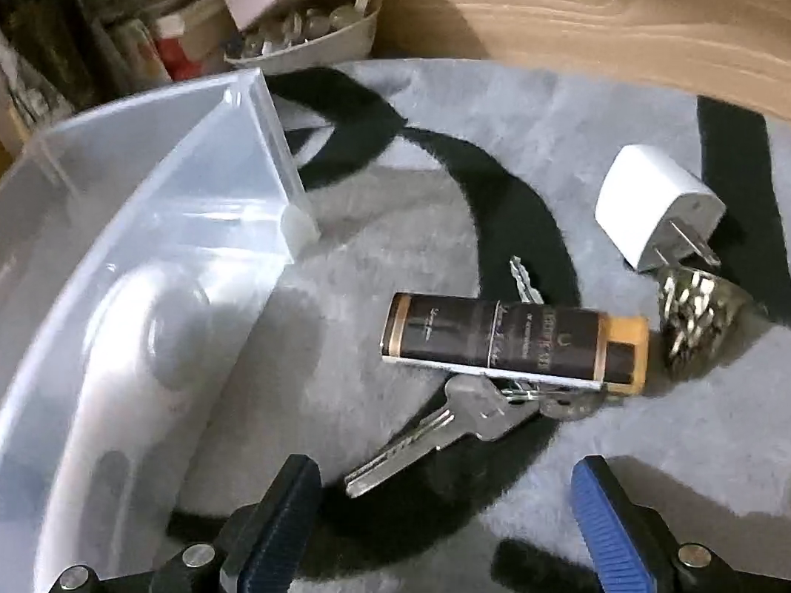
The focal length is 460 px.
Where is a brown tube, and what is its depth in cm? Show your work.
Location: (511, 340)
Edge pixels: (386, 322), (646, 357)
Span in pixels = sqrt((646 - 386)^2 + (357 - 322)^2) = 262 px
True span: about 7.8 cm
Distance = focal length * true span / span in pixels = 460 * 7.8 / 262 = 13.7 cm
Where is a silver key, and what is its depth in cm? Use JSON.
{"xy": [478, 408], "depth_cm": 13.0}
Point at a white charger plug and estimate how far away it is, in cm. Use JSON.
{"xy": [659, 214], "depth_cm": 12.9}
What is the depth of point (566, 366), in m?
0.12
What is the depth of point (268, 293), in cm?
16.6
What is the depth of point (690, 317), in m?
0.12
